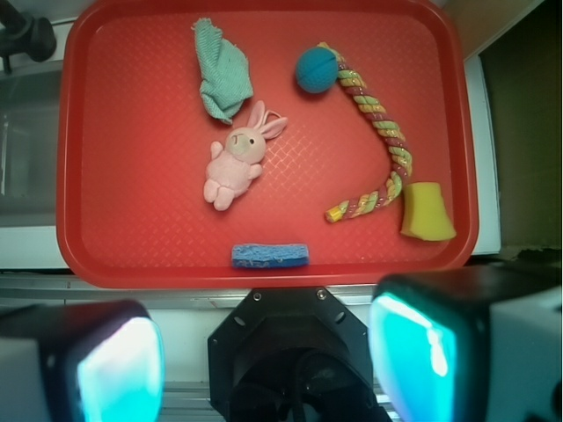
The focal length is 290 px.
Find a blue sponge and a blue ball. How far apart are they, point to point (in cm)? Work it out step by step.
Blue sponge: pixel (270, 256), depth ≈ 26.0 cm
Blue ball: pixel (316, 69), depth ≈ 26.2 cm
Difference across the image ≈ 17.5 cm
Depth difference = 26.2 - 26.0 = 0.2 cm
Distance = sqrt(difference across the image^2 + depth difference^2) = sqrt(17.5^2 + 0.2^2) = 17.5 cm
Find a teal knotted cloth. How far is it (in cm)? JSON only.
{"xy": [223, 71], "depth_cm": 25.3}
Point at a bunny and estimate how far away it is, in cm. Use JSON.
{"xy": [236, 162], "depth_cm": 25.4}
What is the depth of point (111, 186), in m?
0.28
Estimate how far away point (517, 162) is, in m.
0.28
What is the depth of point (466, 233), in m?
0.28
